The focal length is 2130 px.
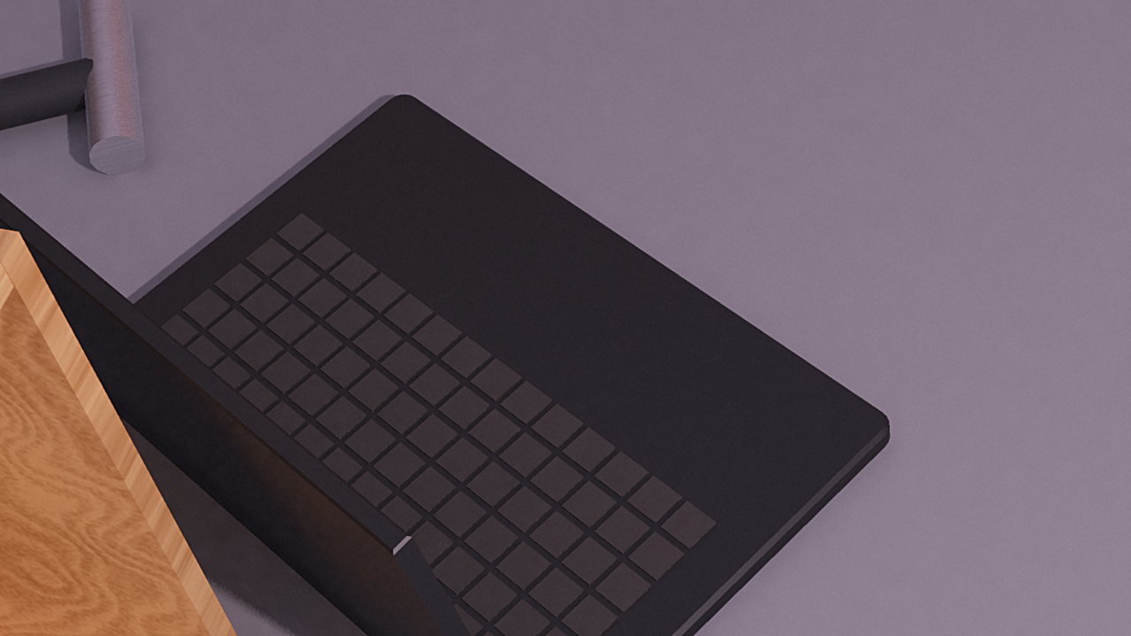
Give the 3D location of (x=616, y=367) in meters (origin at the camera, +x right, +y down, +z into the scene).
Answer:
(0.022, 0.021, 0.911)

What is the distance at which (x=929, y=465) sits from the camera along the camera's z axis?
2.864 feet

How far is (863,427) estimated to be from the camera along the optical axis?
34.42 inches

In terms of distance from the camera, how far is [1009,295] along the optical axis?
920mm

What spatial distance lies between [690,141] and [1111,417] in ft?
0.794

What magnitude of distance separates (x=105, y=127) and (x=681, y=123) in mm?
277

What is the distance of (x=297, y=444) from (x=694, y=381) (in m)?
0.265

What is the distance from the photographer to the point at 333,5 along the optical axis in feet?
3.588

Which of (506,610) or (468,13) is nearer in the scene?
(506,610)

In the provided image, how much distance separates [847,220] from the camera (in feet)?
3.143

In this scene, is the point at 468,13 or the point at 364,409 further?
the point at 468,13

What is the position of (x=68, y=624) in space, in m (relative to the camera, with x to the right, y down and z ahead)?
(-0.196, 0.121, 0.839)

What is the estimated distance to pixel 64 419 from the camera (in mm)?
697

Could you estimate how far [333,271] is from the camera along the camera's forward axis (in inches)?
38.05

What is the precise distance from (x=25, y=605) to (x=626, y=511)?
242 mm

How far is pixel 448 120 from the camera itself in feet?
3.337

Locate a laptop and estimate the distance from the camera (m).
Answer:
[468,397], 0.912 m

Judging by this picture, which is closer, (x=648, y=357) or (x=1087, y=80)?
(x=648, y=357)
